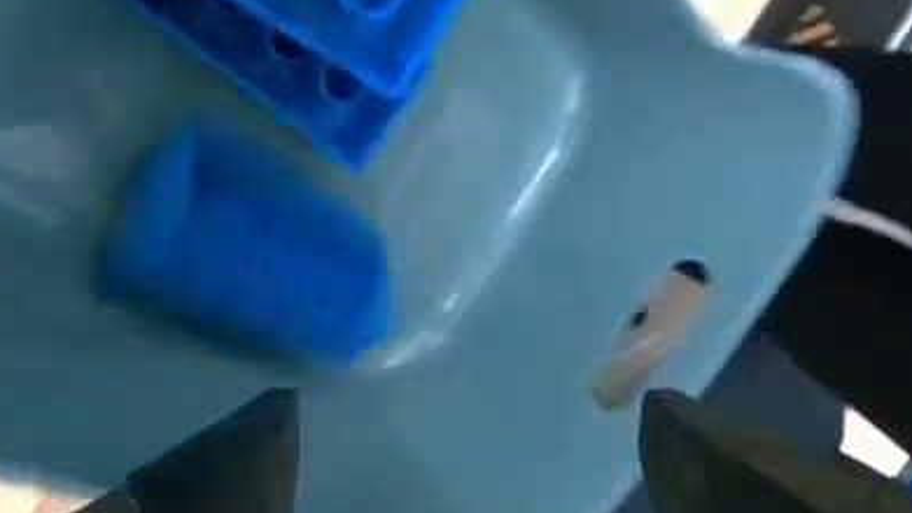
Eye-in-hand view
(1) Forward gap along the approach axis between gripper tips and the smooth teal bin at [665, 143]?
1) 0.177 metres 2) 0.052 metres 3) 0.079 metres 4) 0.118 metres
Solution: 4
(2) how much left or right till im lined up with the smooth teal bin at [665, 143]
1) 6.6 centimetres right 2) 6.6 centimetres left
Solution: 1
